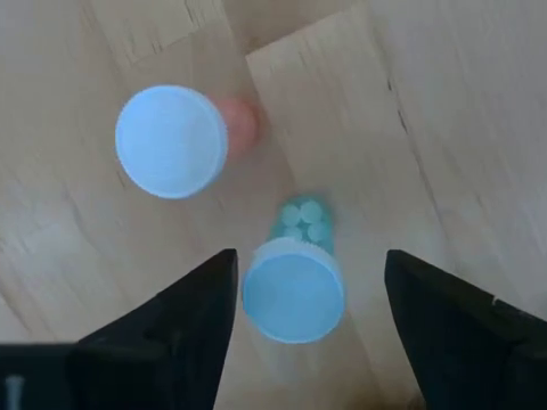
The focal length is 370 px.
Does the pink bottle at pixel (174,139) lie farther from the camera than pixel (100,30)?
no
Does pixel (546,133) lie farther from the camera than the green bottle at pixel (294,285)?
yes
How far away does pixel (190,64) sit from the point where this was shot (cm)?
About 14.0 cm.
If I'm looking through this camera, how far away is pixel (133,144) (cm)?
Its depth is about 8.6 cm.
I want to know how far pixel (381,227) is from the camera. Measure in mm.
Depth: 146 mm.
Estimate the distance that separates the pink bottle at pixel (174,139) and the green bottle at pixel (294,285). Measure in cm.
The distance is about 4.4 cm.
